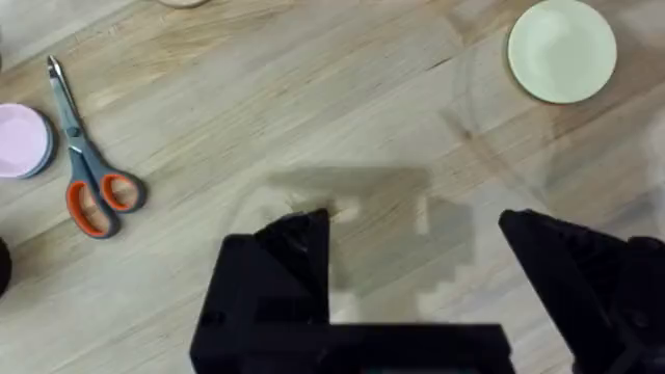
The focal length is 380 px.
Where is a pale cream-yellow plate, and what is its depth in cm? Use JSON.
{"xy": [562, 51], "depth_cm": 41.1}
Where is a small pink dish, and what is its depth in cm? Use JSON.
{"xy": [22, 140], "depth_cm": 41.0}
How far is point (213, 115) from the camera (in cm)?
41.8
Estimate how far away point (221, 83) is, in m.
0.421
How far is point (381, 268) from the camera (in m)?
0.405
